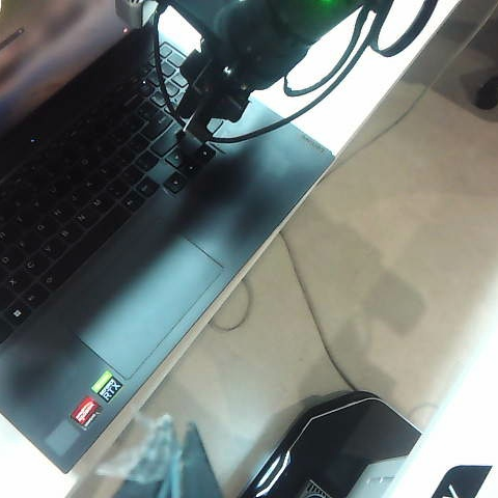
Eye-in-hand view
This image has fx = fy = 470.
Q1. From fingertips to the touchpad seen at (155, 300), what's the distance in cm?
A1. 29.9 cm.

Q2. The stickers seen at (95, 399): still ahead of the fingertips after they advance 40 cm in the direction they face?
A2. No

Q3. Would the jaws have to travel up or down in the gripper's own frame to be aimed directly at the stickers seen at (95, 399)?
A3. It's down in the gripper's frame.

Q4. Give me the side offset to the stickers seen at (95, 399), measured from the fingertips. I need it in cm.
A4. Looks like 8.9 cm left.

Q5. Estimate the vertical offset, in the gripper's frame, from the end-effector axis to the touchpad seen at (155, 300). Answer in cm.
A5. Move the gripper 14.6 cm down.

